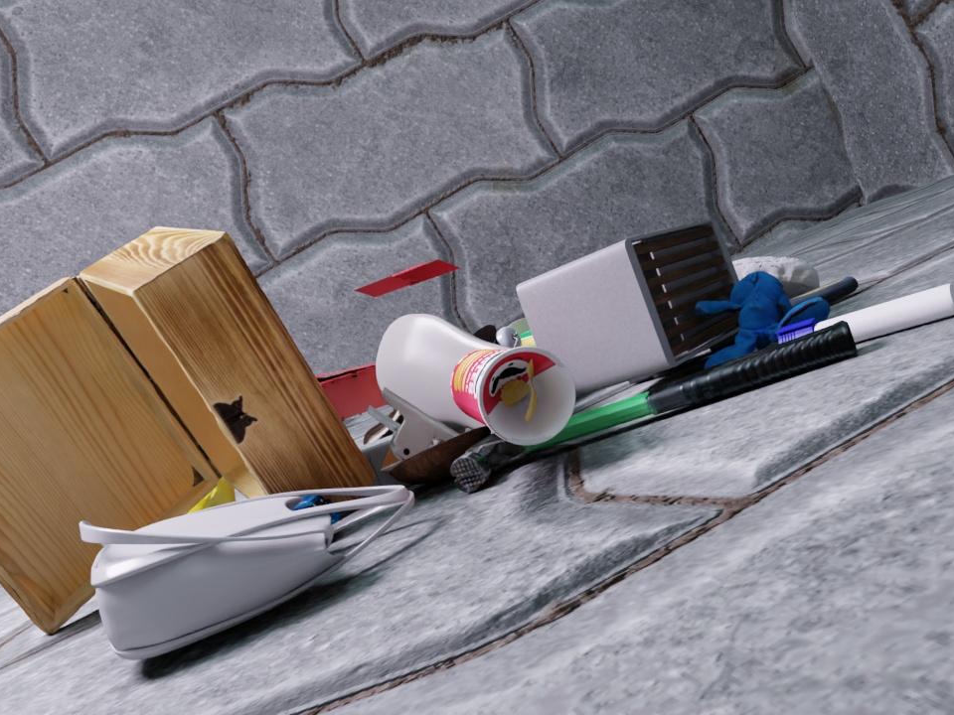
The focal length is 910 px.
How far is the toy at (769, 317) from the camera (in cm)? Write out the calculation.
Opposite edges: (704, 364), (829, 305)
Real size ~ 12.5 cm
Size in pixels = sqrt((829 - 704)**2 + (364 - 305)**2) = 138 px
Distance = focal length * real size / size in pixels = 910 * 12.5 / 138 = 82.4 cm
